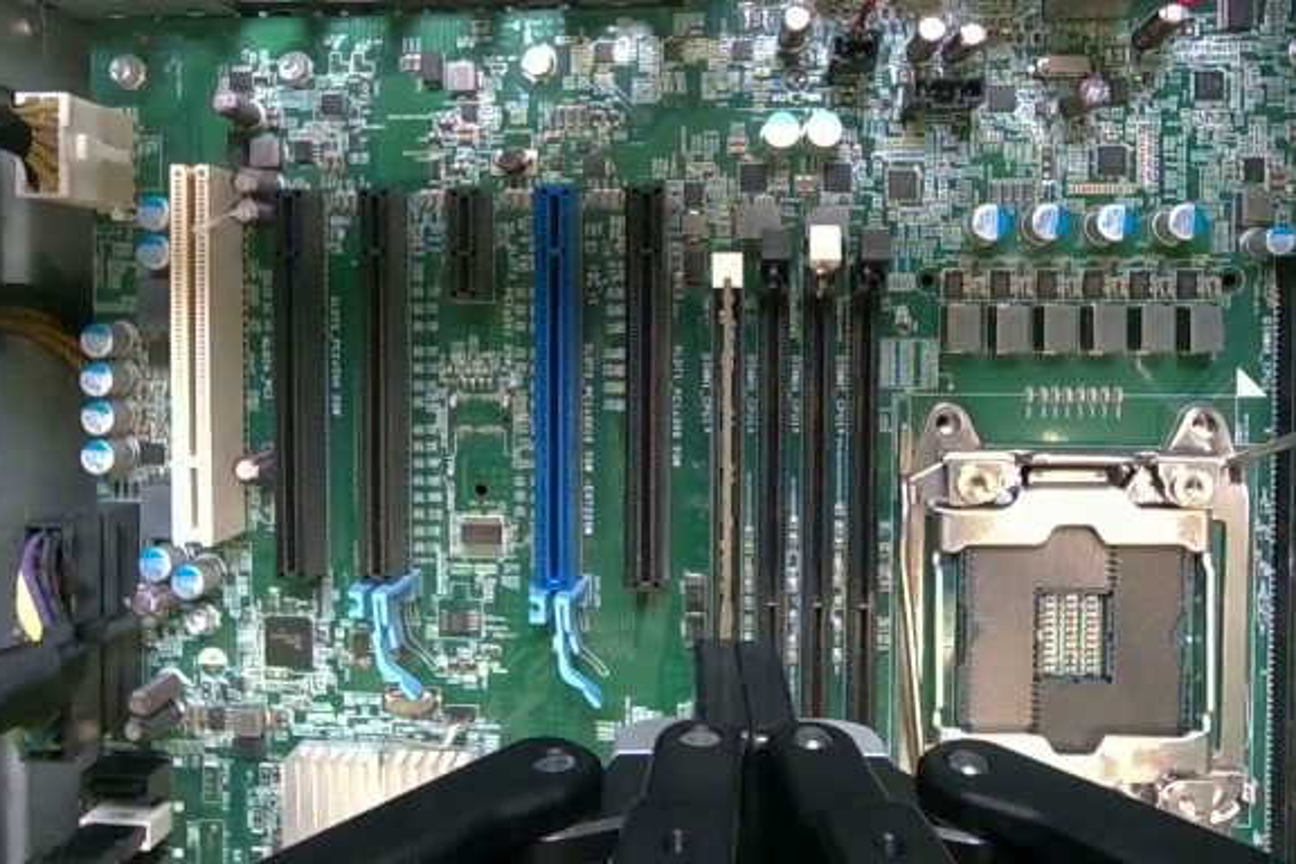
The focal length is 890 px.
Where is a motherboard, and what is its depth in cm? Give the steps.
Pixel: (561, 347)
Edge pixels: (94, 410), (1275, 390)
Apparent size = √((1275 - 94)² + (410 - 390)²) = 1181 px
Physical size ≈ 27.2 cm
Distance = focal length × physical size / apparent size = 890 × 27.2 / 1181 = 20.5 cm
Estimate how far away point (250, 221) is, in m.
0.202
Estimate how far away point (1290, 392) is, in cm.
19.3
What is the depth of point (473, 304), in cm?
20.9
